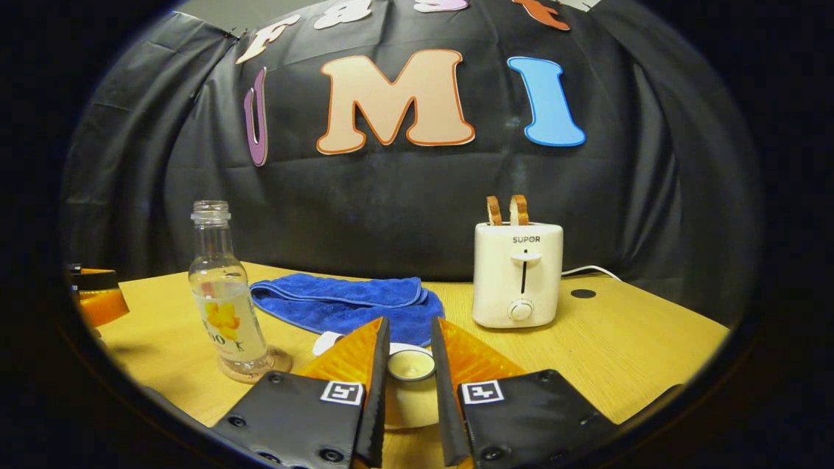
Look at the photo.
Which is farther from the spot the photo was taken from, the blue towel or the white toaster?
blue towel

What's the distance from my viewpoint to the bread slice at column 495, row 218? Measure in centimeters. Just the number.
38

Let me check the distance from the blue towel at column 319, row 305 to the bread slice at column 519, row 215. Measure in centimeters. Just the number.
39

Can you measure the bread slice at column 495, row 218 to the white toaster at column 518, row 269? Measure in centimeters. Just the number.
12

